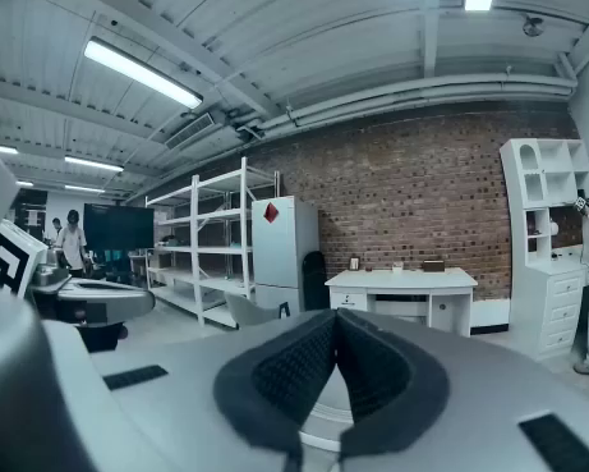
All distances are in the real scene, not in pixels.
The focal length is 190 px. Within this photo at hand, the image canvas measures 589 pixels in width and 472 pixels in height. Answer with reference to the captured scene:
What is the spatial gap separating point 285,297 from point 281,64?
2.297 meters

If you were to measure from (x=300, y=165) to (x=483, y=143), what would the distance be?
2.114m

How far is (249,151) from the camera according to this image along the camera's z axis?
2.791m

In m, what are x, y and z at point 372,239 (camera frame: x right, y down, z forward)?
(0.814, 0.050, 1.913)

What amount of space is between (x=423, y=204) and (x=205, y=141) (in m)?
2.966

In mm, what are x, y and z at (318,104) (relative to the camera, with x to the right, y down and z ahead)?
(204, -1360, 1720)

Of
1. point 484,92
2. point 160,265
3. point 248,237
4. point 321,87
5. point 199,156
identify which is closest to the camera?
point 484,92

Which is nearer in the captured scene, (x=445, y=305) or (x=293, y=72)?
(x=445, y=305)

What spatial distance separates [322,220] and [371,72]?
5.836 ft

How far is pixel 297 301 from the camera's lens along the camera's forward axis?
1.737 meters

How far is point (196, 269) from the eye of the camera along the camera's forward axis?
2528mm

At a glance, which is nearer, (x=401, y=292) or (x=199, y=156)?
(x=401, y=292)

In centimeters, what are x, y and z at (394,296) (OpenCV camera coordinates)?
(98.8, 63.7, 175.6)

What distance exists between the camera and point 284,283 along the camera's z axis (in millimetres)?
1789

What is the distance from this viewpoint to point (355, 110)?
1.705m

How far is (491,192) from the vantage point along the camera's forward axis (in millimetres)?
1219

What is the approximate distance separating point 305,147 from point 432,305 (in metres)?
2.288

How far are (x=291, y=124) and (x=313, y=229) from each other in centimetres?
127.2

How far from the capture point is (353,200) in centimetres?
200.2

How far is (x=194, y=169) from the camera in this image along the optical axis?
3493 millimetres

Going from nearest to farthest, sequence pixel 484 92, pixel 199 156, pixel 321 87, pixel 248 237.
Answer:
1. pixel 484 92
2. pixel 321 87
3. pixel 248 237
4. pixel 199 156

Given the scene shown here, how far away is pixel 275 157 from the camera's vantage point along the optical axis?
2.544m

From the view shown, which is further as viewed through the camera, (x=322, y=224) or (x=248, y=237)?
(x=248, y=237)
